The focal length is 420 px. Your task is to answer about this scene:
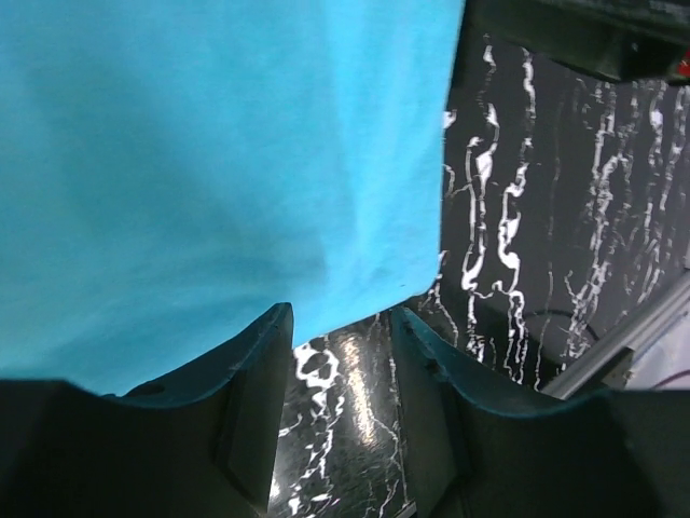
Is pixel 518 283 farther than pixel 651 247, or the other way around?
pixel 651 247

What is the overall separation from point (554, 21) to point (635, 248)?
1.152ft

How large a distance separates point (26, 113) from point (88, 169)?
19mm

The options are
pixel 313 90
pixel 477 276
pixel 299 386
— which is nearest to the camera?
pixel 313 90

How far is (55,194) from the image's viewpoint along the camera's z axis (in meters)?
0.119

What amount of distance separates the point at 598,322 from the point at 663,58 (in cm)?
34.9

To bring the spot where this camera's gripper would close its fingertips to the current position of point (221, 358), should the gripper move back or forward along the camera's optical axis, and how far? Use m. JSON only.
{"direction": "back", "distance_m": 0.056}

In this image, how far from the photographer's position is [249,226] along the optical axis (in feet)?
0.501

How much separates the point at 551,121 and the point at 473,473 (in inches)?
11.48

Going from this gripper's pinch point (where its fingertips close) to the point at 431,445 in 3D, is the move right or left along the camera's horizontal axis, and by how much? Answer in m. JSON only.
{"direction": "right", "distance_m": 0.020}

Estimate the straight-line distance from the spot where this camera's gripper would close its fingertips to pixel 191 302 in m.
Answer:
0.054

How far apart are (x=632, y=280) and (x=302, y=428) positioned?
0.430 m

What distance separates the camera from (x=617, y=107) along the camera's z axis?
33.8 cm

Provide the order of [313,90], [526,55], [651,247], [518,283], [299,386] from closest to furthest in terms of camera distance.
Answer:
[313,90] < [299,386] < [526,55] < [518,283] < [651,247]

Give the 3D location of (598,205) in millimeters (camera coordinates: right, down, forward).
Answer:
(225, -51, 372)

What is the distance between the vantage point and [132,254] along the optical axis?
135 millimetres

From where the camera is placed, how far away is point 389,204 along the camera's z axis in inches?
7.39

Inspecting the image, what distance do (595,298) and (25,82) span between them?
0.477 meters

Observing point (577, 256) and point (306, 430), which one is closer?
point (306, 430)

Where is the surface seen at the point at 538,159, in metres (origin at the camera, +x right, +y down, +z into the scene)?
(0.136, -0.074, 0.296)

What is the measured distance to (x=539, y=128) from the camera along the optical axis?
286 mm

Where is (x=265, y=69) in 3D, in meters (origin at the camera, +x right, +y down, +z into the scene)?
(-0.027, -0.064, 0.138)

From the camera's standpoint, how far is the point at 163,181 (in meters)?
0.134

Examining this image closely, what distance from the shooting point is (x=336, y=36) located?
0.148 metres

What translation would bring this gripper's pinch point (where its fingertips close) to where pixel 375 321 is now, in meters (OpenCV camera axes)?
(0.019, 0.015, 0.100)

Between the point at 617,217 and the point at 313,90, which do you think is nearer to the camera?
the point at 313,90

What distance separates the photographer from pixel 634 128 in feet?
1.203
